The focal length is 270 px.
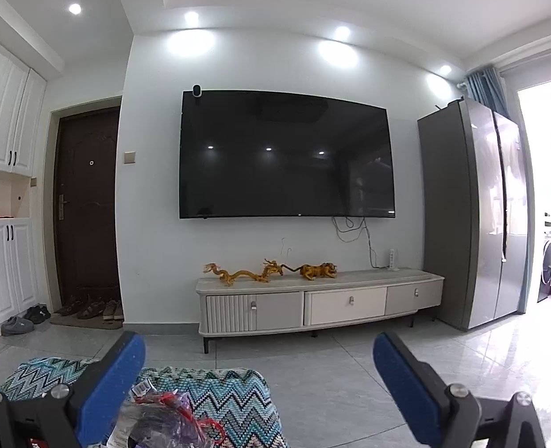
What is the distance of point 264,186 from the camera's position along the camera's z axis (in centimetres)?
176.0

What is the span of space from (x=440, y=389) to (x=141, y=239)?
6.106ft

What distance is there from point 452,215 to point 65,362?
233.3 centimetres

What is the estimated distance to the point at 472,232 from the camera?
156.2 centimetres

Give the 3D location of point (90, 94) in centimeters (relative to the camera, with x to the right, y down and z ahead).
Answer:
(-170.4, -129.1, 191.5)

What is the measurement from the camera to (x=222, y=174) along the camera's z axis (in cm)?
170.0

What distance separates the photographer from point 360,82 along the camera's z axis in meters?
1.99

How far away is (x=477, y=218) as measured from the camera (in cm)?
151.7

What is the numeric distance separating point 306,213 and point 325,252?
31.9 cm

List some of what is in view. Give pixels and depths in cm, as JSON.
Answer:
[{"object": "TV cabinet", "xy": [321, 301], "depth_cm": 162.2}]

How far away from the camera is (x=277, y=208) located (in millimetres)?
1784

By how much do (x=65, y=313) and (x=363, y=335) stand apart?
99.82 inches

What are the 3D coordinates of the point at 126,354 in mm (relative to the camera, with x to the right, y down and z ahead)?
(-61, 52, 89)

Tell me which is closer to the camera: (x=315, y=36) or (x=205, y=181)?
(x=205, y=181)

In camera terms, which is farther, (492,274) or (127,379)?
(492,274)

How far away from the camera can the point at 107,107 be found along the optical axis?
2105 millimetres

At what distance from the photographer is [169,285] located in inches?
66.93
